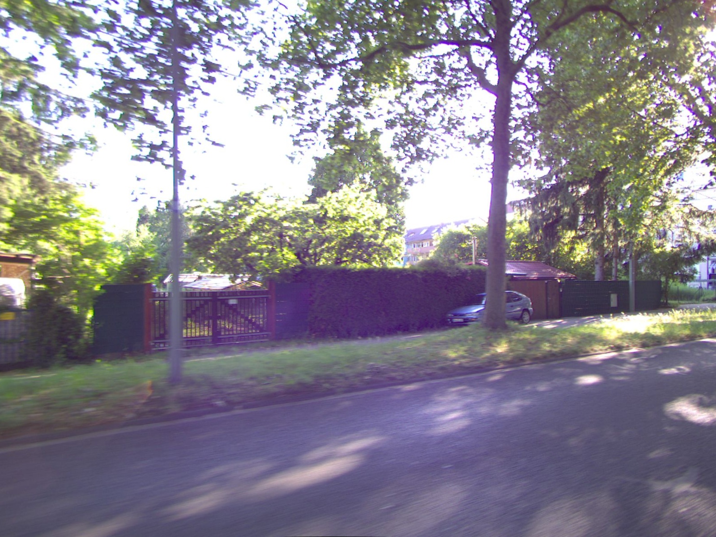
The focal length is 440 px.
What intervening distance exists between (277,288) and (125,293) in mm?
4645

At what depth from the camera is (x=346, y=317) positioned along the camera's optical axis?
1584 centimetres

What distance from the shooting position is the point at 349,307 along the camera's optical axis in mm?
15897

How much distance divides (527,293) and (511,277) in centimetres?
137

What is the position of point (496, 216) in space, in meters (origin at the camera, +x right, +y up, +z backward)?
(3.15, 1.14, -10.24)

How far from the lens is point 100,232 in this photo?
12.8m

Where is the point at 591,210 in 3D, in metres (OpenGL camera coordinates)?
(12.81, 3.09, -24.97)

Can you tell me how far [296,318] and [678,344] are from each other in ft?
34.1

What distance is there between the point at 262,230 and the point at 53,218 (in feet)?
24.1

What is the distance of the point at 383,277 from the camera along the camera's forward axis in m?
16.7

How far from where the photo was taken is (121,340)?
11987 mm

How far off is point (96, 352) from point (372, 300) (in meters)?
9.09

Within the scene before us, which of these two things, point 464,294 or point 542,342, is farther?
point 464,294

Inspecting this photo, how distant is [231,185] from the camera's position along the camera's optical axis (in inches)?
661

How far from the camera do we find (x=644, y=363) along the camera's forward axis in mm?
7361

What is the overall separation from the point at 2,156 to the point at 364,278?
39.1ft

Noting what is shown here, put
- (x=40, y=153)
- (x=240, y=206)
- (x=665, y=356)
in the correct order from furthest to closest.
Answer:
(x=240, y=206) → (x=40, y=153) → (x=665, y=356)

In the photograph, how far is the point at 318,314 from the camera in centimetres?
1531

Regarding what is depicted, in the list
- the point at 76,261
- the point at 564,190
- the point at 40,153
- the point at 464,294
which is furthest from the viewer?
the point at 564,190

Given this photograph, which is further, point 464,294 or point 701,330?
point 464,294

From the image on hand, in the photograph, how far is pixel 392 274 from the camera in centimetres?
1699

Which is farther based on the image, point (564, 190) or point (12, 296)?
point (564, 190)

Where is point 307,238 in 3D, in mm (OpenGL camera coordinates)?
(-2140, 1207, -18514)
